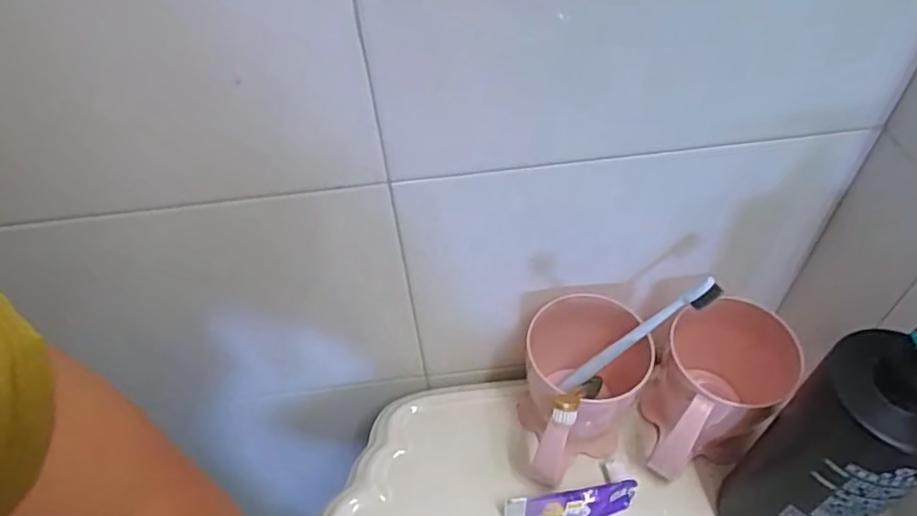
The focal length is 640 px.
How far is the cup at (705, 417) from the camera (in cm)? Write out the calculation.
Endpoints: (723, 297), (722, 464)
Actual size: about 13.2 cm
Apparent size = sqrt((723 - 722)^2 + (464 - 297)^2) = 167 px
Distance from the camera = focal length * actual size / apparent size = 640 * 13.2 / 167 = 50.6 cm
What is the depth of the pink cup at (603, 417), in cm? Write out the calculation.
Endpoints: (557, 297), (556, 486)
Actual size: about 15.1 cm
Apparent size = sqrt((557 - 556)^2 + (486 - 297)^2) = 189 px
Distance from the camera = focal length * actual size / apparent size = 640 * 15.1 / 189 = 51.1 cm
